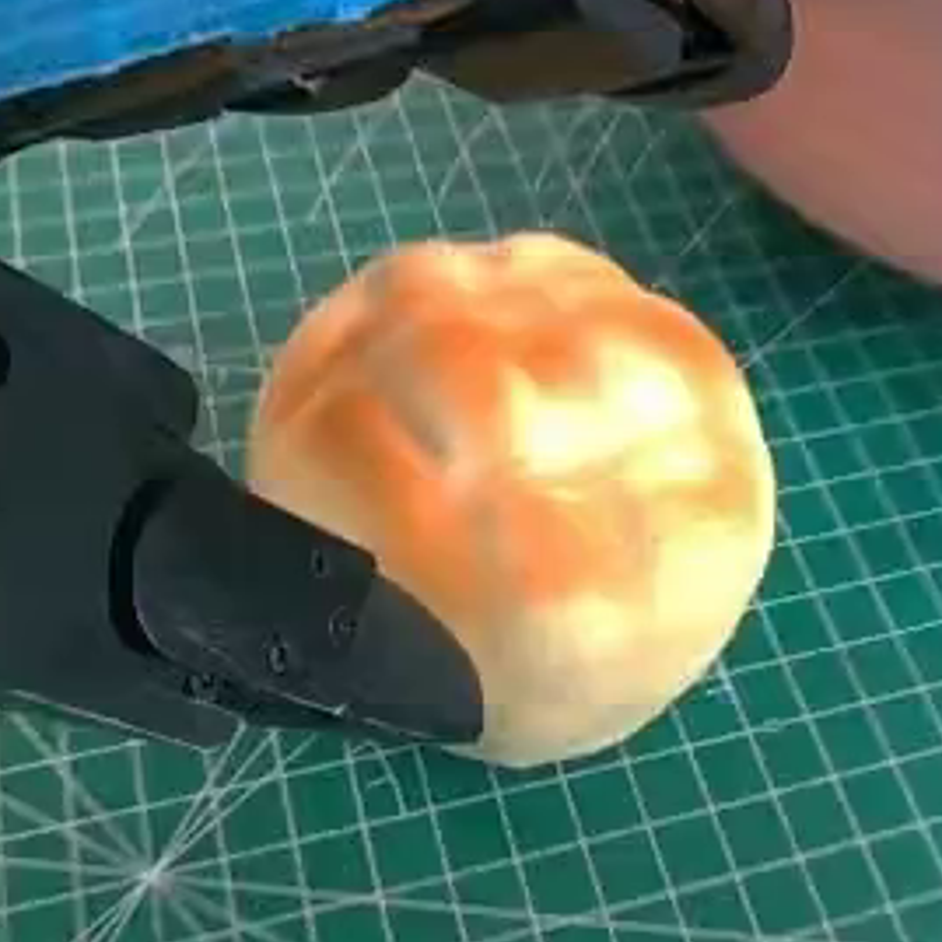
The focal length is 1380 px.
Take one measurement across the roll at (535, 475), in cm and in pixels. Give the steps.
Physical span ~ 7.0 cm
Opposite edges: (371, 261), (692, 680)
Apparent span = sqrt((692 - 371)**2 + (680 - 261)**2) = 528 px
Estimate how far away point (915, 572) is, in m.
0.220
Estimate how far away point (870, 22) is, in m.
0.177
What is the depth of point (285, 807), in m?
0.186
